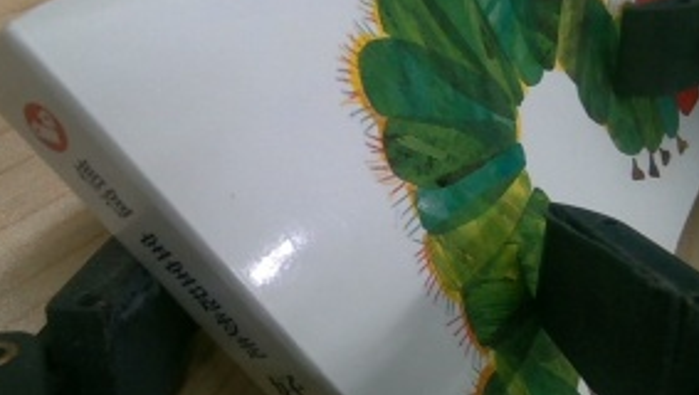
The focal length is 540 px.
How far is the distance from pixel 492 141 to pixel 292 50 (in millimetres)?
42

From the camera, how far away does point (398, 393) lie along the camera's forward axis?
0.074m

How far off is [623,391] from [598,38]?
94 mm

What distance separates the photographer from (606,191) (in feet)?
0.433

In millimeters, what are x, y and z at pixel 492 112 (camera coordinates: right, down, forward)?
(25, -15, 98)

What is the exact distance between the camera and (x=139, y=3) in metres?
0.062

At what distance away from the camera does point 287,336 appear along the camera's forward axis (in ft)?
0.215

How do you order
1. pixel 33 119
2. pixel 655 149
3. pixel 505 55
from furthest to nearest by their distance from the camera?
1. pixel 655 149
2. pixel 505 55
3. pixel 33 119

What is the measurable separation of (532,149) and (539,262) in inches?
0.88

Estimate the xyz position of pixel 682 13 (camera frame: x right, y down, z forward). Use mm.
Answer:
(70, -39, 119)

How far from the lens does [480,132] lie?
9.5 cm

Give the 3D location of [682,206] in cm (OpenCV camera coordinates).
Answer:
(10.6, 0.3, 17.9)

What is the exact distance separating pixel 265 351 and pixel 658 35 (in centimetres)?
11.1

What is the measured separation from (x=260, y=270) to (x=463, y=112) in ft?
0.155

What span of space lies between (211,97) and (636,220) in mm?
123

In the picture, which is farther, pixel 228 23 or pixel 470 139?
pixel 470 139

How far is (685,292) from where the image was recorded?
2.68 inches

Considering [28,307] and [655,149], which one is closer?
[28,307]

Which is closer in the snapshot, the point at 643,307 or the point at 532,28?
the point at 643,307

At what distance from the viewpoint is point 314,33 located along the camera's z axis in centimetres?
7.7

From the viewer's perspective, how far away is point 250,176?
0.218 ft

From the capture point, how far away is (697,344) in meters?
0.066

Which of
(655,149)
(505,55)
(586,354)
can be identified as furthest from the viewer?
(655,149)
